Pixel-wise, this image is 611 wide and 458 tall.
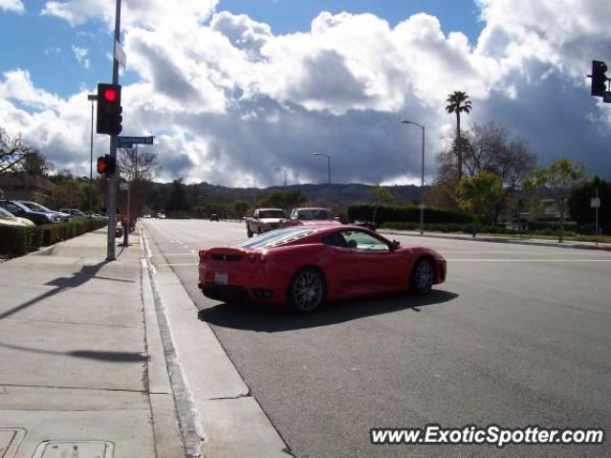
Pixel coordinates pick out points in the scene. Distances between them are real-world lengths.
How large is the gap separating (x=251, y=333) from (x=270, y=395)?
2511mm

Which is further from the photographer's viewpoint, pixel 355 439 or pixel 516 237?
pixel 516 237

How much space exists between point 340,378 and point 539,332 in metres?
3.30

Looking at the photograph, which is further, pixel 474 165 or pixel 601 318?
pixel 474 165

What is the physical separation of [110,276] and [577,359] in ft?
31.8

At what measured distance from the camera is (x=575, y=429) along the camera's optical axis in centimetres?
453

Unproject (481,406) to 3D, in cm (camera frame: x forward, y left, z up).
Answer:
(499, -142, -143)

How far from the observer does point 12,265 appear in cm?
1372

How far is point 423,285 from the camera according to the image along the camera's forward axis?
1072 cm

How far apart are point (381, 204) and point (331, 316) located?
61884mm

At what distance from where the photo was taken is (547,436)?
4.41m

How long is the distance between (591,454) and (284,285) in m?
5.15

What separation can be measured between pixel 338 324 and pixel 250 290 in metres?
1.36

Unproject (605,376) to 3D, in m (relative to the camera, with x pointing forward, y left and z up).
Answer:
(5.86, -2.84, -1.40)

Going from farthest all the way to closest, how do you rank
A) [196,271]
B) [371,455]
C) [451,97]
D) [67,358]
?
[451,97], [196,271], [67,358], [371,455]

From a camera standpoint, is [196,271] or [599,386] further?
[196,271]

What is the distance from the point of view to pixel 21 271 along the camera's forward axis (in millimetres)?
12708

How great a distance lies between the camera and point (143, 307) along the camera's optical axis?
9.62 meters

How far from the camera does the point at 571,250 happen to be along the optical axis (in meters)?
27.3

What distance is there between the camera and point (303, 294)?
29.5 ft

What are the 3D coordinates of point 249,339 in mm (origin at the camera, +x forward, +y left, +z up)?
(7458, 680, -1338)

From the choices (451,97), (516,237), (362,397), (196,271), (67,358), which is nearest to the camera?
(362,397)

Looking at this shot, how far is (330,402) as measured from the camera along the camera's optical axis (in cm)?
511
